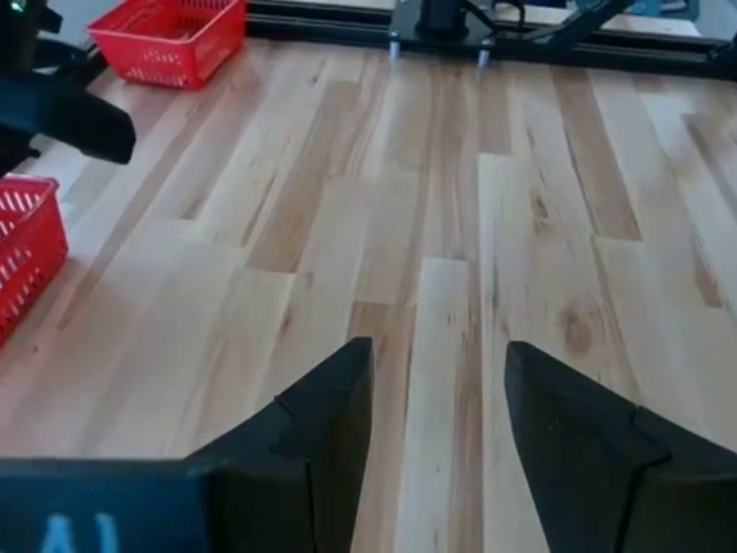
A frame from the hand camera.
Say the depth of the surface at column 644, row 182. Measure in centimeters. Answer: Estimated at 43.2 cm.
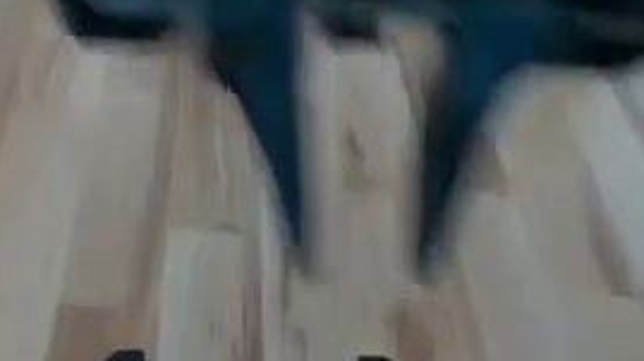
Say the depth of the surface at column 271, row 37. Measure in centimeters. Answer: Estimated at 20.5 cm.
